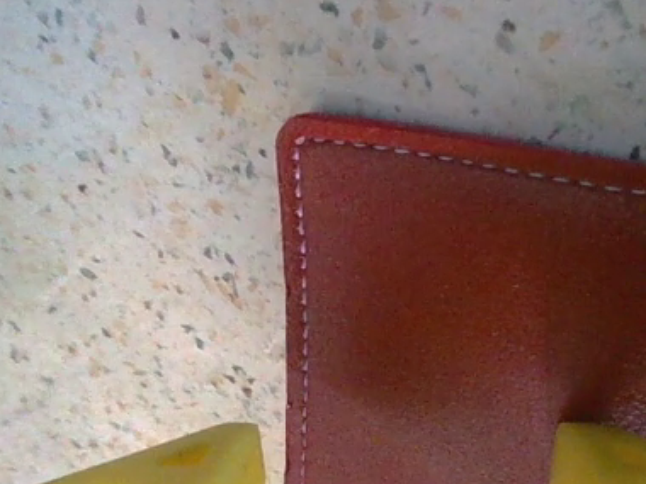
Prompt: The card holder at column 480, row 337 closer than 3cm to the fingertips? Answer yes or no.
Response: yes

